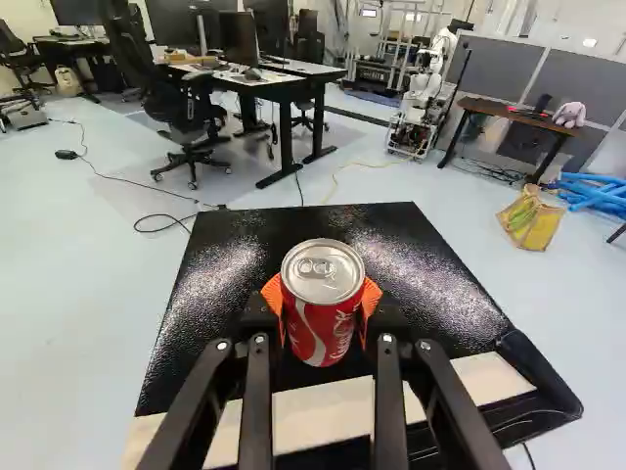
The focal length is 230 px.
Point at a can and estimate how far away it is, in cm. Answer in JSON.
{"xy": [323, 271], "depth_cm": 15.3}
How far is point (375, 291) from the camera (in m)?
0.168
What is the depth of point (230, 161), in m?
2.392
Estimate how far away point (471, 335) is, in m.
0.310
